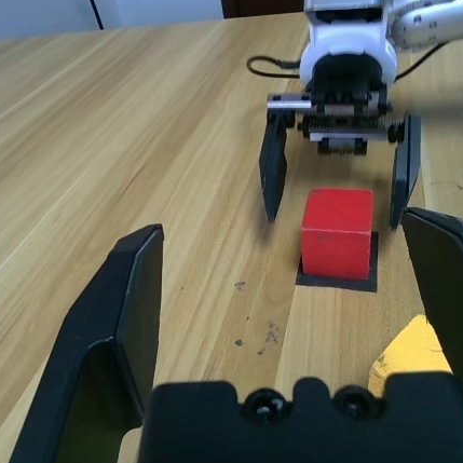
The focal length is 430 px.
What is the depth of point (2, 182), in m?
0.414
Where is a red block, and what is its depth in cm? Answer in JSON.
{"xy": [338, 233], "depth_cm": 24.2}
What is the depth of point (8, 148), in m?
0.470
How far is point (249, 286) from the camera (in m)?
0.271
